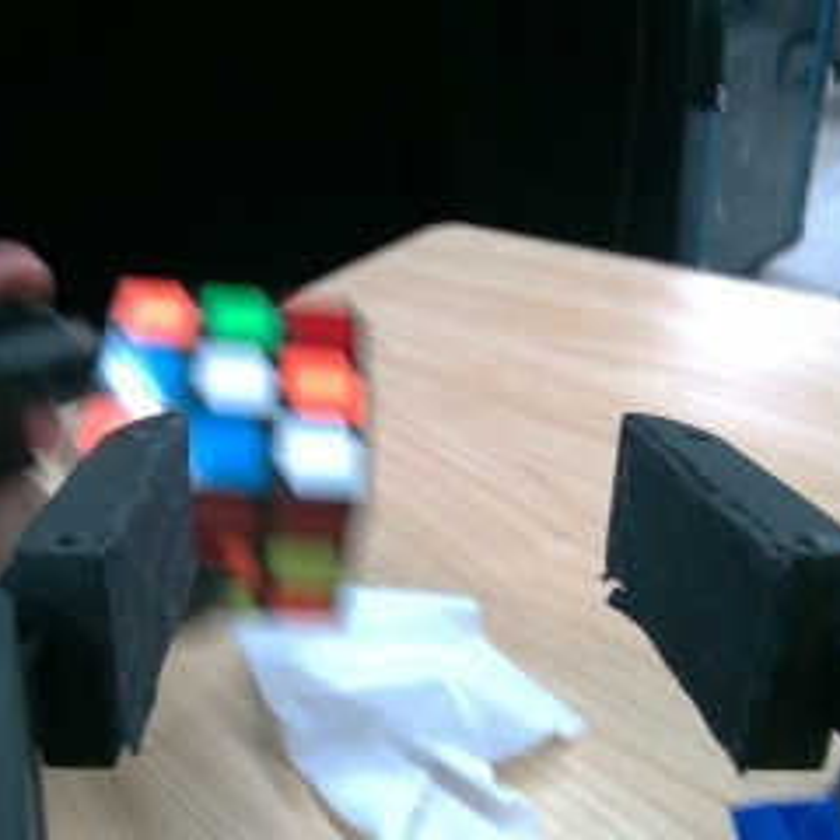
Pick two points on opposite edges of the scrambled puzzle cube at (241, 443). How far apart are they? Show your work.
True span: about 5.9 cm
Endpoints: (87, 408), (367, 473)
Span in pixels = sqrt((367 - 87)^2 + (473 - 408)^2) = 287 px
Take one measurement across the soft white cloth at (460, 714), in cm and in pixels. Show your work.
True span: about 10.6 cm
Endpoints: (278, 714), (575, 714)
Span in pixels = 575 - 278 = 297 px
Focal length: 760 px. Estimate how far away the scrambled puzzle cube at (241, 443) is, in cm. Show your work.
Depth = focal length * true span / span in pixels = 760 * 5.9 / 287 = 15.6 cm
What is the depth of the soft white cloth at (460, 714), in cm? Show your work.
Depth = focal length * true span / span in pixels = 760 * 10.6 / 297 = 27.1 cm
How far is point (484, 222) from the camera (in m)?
1.499
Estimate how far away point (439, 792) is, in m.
0.246
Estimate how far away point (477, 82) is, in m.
1.358
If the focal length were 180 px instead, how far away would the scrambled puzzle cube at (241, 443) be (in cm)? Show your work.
Depth = focal length * true span / span in pixels = 180 * 5.9 / 287 = 3.7 cm
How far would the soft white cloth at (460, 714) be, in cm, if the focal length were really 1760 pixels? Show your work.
Depth = focal length * true span / span in pixels = 1760 * 10.6 / 297 = 62.8 cm
